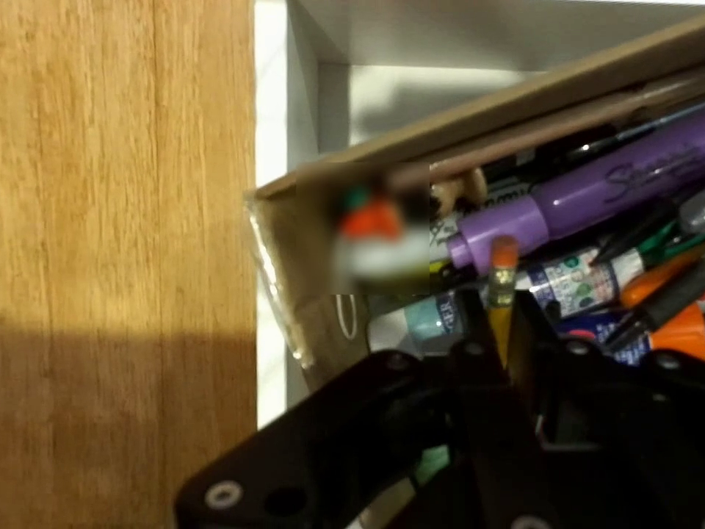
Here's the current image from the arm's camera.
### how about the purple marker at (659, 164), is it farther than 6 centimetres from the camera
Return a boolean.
True

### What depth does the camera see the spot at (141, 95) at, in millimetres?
Its depth is about 669 millimetres.

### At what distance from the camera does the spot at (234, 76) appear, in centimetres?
About 66.4 centimetres from the camera.

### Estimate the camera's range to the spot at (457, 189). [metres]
Estimated at 0.159 metres.

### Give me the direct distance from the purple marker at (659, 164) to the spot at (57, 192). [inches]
About 27.6 inches apart.

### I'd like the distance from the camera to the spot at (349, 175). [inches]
Around 5.5 inches.

